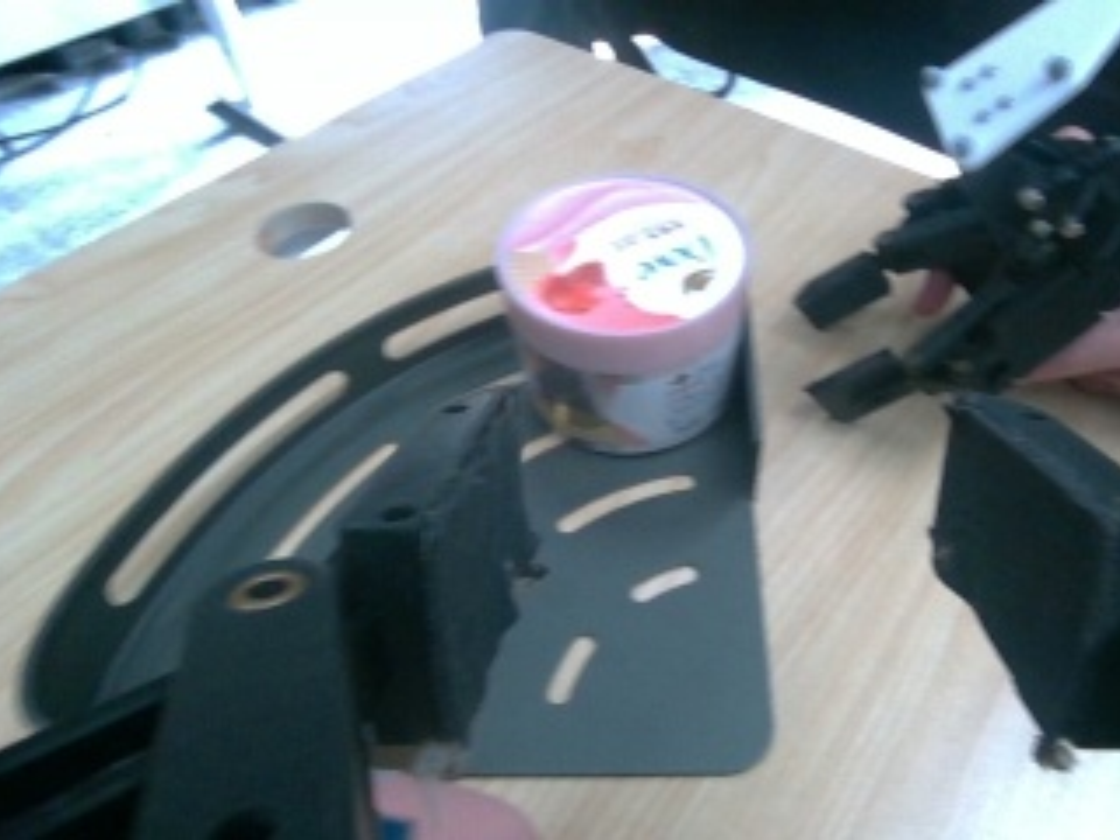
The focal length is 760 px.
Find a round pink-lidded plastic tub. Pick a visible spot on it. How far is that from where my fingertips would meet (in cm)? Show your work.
Where the fingertips would meet: pixel (730, 470), depth ≈ 11.4 cm
Round pink-lidded plastic tub: pixel (621, 257), depth ≈ 28.4 cm
Ahead = object depth - fingertip depth = 28.4 - 11.4 = 17.0 cm
Right of the fingertips ≈ -2.6 cm
Down from the fingertips ≈ -6.8 cm
Distance = √(ahead² + right² + down²) = √(17.0² + (-2.6)² + (-6.8)²) = 18.5 cm
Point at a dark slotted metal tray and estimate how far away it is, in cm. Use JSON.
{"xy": [642, 610], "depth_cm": 27.1}
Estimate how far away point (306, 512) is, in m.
0.296
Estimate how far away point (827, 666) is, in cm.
25.9
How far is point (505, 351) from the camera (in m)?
0.348
